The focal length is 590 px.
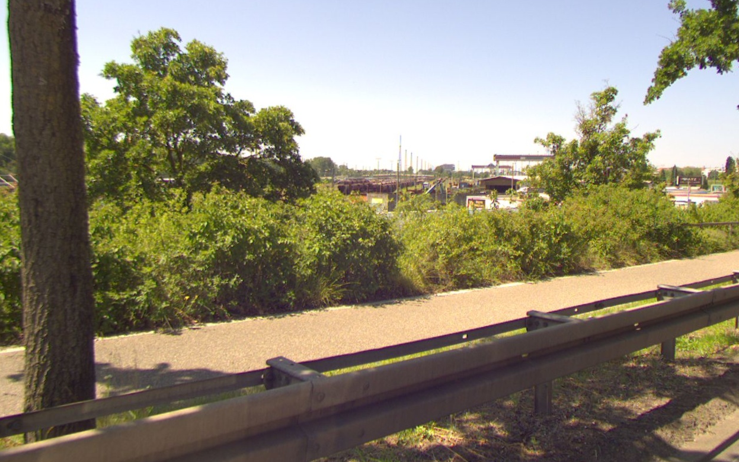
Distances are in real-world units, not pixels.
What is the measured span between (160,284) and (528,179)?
15.6 m

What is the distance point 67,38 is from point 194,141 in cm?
950

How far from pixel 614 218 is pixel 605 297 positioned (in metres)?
5.49

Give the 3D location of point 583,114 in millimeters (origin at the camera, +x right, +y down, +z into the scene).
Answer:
(7219, -3798, 19818)

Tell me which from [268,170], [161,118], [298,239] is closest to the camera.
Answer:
[298,239]

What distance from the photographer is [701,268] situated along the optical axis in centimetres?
1259

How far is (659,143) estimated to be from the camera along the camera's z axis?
17.9 metres

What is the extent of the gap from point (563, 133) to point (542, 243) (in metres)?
10.0

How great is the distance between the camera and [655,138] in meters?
19.4

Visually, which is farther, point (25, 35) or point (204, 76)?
point (204, 76)

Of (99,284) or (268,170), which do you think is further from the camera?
(268,170)

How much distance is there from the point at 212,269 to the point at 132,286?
0.83 metres

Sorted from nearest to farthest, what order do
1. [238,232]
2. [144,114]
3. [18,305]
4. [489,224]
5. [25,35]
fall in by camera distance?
[25,35]
[18,305]
[238,232]
[489,224]
[144,114]

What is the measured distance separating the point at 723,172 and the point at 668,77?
1227 inches

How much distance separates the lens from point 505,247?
32.1ft

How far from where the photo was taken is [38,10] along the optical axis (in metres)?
2.29

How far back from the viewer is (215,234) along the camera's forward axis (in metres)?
6.52

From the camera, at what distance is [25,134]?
2304 mm

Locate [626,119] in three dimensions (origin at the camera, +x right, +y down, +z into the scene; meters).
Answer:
(7.60, -3.18, 17.41)

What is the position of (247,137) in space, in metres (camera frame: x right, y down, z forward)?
(-2.69, -1.97, 12.85)

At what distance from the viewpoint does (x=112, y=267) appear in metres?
5.60

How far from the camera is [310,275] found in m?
7.24

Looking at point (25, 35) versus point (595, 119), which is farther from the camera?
point (595, 119)
